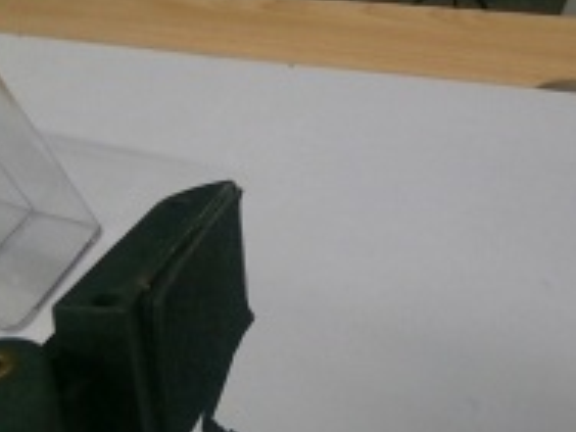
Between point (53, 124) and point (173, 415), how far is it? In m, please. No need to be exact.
approx 0.33m

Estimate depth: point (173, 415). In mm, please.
The camera is 78mm from point (173, 415).

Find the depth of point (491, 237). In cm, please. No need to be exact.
I'd say 25cm.

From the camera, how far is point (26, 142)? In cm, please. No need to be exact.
It's roughly 27cm from the lens.

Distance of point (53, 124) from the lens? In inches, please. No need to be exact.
I'd estimate 15in.

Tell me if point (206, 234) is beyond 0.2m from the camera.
no

